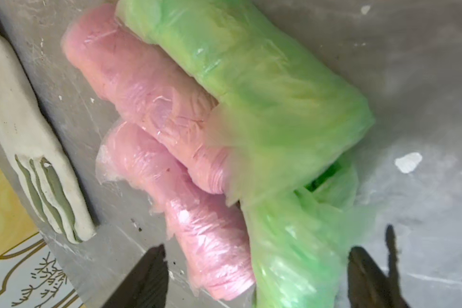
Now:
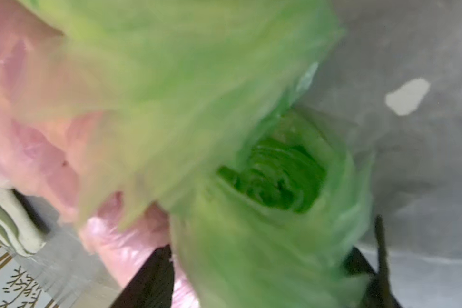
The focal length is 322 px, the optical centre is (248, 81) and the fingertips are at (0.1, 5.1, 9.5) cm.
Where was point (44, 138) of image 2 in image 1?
[164, 151]
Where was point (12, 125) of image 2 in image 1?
[137, 137]
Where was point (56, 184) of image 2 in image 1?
[161, 183]
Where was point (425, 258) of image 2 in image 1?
[413, 275]
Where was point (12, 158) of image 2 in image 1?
[132, 160]
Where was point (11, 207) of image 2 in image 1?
[75, 198]
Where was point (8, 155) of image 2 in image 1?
[129, 157]
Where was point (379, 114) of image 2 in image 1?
[390, 170]
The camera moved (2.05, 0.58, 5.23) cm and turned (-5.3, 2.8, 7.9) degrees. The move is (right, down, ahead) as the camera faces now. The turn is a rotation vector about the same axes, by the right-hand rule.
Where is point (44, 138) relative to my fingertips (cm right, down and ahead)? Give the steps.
In image 1: (164, 151)
Lens distortion: small
Without the rotation = (164, 151) rotated by (5.3, -2.8, -7.9) degrees = (157, 133)
Parallax in x = 157 - 44 = 113 px
Pixels from centre = 157 - 248 = -91 px
Depth = (focal length · move right - pixels from centre · move ahead) / parallax = (322 · 2.05 - (-91) · 5.23) / 113 = (660.1 - (-475.93)) / 113 = 1136.03 / 113 = 10.1 cm
Right of the camera = (x - centre x) · depth / focal length = (44 - 248) · 10.1 / 322 = -6.4 cm
Down from the camera = (y - centre y) · depth / focal length = (138 - 81) · 10.1 / 322 = 1.8 cm
Offset = (right, down, depth) - fingertips = (-6.4, 1.8, 10.1) - (0.1, 5.1, 9.5) = (-6.5, -3.3, 0.6) cm
If I closed now, would that point be between the fingertips? no
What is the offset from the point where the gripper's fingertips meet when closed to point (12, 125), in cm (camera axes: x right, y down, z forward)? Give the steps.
In image 1: (137, 137)
Lens distortion: small
Without the rotation = (137, 137) rotated by (5.3, -2.8, -7.9) degrees = (128, 123)
Parallax in x = 128 - 12 = 116 px
Pixels from centre = 128 - 248 = -120 px
Depth = (focal length · move right - pixels from centre · move ahead) / parallax = (322 · 2.05 - (-120) · 5.23) / 116 = (660.1 - (-627.6)) / 116 = 1287.7 / 116 = 11.1 cm
Right of the camera = (x - centre x) · depth / focal length = (12 - 248) · 11.1 / 322 = -8.1 cm
Down from the camera = (y - centre y) · depth / focal length = (125 - 81) · 11.1 / 322 = 1.5 cm
Offset = (right, down, depth) - fingertips = (-8.1, 1.5, 11.1) - (0.1, 5.1, 9.5) = (-8.2, -3.6, 1.6) cm
If I closed now, would that point be between the fingertips? no
